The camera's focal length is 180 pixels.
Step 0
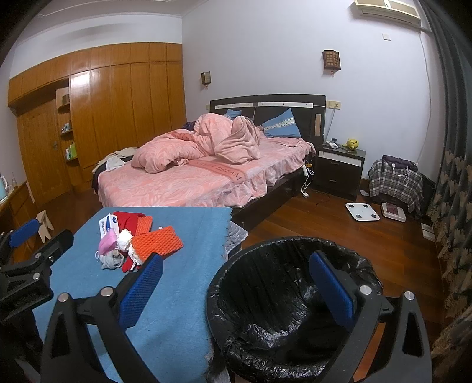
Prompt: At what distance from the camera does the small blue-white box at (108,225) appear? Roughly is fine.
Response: 0.4 m

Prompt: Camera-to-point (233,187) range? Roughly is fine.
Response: 1.1 m

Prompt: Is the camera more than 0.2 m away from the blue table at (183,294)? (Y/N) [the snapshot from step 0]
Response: Y

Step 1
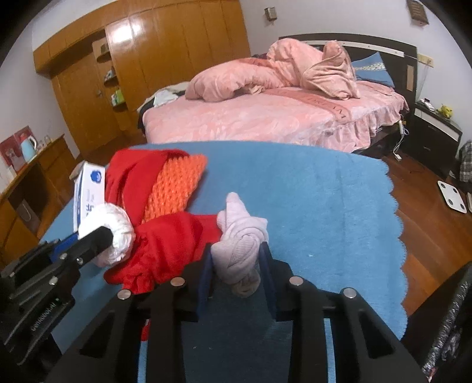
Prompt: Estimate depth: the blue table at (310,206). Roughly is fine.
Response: 0.2 m

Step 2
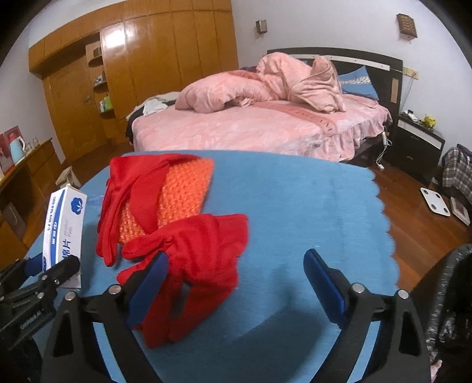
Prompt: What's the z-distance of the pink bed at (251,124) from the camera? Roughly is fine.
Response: 0.6 m

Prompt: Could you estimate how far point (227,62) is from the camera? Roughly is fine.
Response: 2.6 m

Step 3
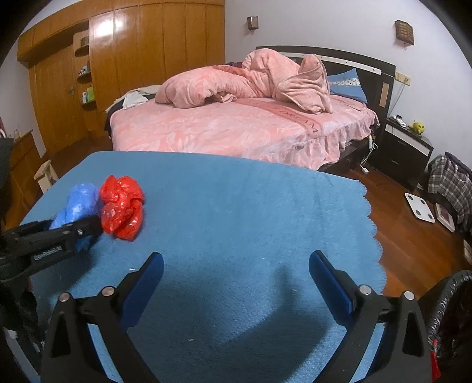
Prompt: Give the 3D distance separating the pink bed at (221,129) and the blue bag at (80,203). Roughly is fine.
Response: 0.5 m

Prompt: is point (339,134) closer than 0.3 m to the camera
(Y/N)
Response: N

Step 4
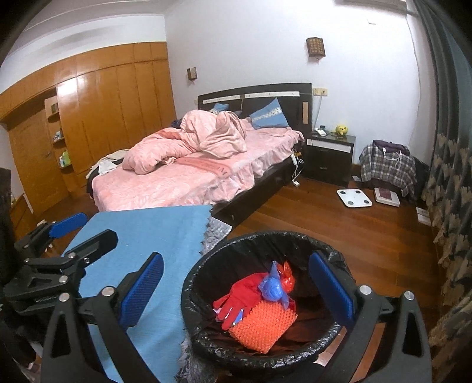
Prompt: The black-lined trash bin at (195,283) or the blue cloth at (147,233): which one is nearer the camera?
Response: the black-lined trash bin

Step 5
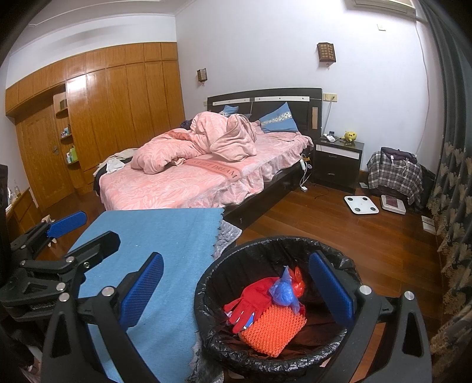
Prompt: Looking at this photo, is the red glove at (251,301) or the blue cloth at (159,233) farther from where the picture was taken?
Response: the blue cloth

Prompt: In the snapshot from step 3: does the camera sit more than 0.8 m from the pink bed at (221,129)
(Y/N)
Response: N

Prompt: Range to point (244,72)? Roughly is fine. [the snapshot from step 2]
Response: 1.0 m

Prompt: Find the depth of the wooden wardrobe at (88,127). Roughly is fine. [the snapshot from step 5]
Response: 2.1 m

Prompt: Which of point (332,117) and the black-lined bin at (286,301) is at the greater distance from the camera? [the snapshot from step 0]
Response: point (332,117)

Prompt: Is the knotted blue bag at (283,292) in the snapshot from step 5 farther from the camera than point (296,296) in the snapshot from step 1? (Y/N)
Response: Y

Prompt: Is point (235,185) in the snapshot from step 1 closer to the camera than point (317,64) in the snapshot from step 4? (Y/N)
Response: Y

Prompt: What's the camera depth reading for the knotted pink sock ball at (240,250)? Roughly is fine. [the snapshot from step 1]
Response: 0.1 m

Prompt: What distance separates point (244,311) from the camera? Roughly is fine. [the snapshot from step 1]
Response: 0.1 m

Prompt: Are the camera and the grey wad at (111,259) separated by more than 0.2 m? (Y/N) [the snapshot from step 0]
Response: Y

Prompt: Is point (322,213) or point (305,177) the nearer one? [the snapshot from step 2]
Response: point (322,213)

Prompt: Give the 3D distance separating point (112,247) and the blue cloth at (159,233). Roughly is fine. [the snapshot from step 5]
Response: 0.5 m

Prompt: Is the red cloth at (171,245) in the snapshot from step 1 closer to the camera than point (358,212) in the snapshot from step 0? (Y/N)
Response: Y

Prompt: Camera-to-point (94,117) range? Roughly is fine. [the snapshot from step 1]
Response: 2.3 m

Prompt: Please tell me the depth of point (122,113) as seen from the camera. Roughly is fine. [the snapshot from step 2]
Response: 2.2 m

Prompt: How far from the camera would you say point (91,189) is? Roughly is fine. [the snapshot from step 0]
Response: 2.4 m

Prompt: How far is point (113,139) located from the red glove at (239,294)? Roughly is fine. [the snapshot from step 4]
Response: 3.4 m

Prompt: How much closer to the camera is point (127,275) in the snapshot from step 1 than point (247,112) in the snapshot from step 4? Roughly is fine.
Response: 2.1 m

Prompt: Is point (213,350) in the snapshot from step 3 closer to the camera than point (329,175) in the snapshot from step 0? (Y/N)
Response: Y

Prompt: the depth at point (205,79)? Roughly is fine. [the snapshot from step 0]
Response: 2.6 m

